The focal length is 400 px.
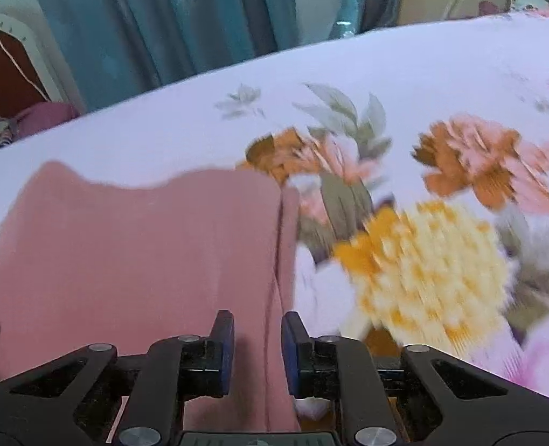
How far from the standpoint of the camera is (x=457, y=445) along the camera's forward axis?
0.053 metres

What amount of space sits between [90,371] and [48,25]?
1.470 m

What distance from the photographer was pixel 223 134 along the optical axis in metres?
0.394

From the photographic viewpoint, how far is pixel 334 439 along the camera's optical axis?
59 millimetres

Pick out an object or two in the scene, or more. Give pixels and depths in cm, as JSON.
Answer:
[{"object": "bedsheet", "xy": [473, 78], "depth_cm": 37.1}]

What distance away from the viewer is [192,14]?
114.6 cm

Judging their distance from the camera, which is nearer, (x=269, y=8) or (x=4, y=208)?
(x=4, y=208)

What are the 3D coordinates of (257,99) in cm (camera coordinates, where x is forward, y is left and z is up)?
(41.6, 1.7, 13.1)

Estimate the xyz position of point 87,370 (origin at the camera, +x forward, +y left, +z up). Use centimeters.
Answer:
(7.6, 4.0, -3.2)

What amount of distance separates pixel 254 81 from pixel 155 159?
0.151 meters

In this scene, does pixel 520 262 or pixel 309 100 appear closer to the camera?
pixel 520 262

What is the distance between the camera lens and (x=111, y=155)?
0.426 meters

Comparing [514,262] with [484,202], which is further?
[484,202]

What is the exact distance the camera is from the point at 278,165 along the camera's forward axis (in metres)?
0.345

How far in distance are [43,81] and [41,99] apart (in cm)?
7.8

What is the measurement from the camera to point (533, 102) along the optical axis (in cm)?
32.5

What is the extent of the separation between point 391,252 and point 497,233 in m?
0.075

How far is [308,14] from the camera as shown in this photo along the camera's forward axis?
47.23 inches
